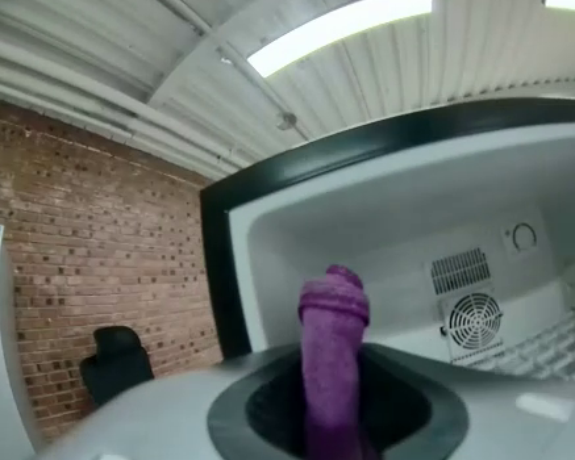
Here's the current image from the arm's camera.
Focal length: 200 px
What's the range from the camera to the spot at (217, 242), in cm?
10.3 cm
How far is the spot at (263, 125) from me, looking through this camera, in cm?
195.1 cm
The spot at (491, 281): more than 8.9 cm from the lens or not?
yep
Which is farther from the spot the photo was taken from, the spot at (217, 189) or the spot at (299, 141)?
the spot at (299, 141)
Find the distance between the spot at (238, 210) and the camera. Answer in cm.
9.9 cm
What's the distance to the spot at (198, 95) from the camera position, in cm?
145.2 cm
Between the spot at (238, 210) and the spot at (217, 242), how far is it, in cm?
2.0 cm
